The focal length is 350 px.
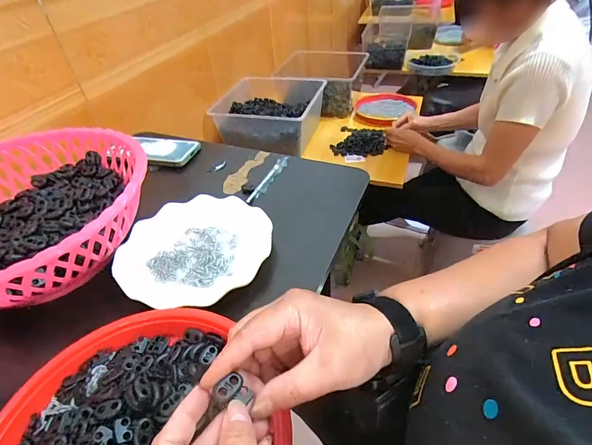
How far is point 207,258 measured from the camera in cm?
43.5

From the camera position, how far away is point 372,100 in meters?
1.28

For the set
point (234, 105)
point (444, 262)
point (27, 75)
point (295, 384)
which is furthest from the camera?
point (444, 262)

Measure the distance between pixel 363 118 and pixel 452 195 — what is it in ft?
1.27

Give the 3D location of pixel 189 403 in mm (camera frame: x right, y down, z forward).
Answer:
(-68, 115, 223)

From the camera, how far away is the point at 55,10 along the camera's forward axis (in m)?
0.57

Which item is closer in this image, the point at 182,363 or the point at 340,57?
the point at 182,363

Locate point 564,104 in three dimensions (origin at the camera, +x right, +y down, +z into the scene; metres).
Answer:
(0.560, -0.246, 0.731)

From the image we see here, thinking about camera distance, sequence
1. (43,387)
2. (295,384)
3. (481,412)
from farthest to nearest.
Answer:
(43,387) → (295,384) → (481,412)

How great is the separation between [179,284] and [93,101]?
0.48 metres

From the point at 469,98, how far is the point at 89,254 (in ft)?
5.28

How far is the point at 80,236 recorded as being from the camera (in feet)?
1.14

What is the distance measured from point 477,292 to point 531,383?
0.14 metres

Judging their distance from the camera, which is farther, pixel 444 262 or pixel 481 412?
pixel 444 262

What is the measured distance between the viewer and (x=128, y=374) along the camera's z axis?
316 millimetres

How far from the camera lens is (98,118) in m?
0.69

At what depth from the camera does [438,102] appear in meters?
1.56

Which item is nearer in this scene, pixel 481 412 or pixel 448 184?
pixel 481 412

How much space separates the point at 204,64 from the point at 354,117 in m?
0.51

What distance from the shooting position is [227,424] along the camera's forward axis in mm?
212

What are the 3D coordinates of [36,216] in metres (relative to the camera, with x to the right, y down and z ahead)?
(-0.314, -0.007, 0.423)

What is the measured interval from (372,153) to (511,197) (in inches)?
15.27

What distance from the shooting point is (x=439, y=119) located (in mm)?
1076
